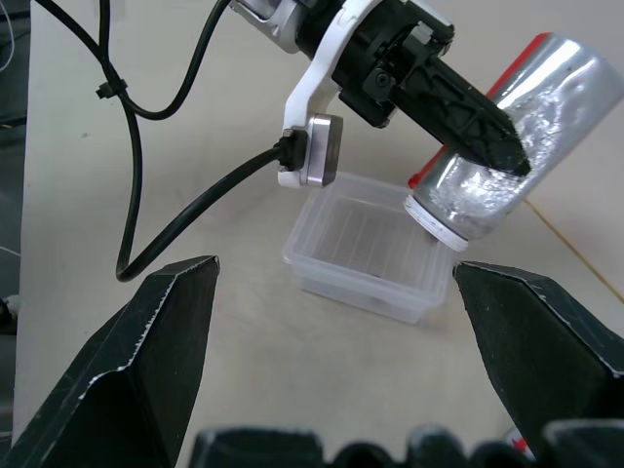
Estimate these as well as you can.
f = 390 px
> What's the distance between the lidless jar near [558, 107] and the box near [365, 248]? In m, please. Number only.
0.155
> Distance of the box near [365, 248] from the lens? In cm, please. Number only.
29.6
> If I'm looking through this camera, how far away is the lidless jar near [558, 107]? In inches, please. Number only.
7.1
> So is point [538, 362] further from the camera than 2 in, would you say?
Yes
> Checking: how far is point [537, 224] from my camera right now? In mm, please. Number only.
314
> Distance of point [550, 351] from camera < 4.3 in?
Yes
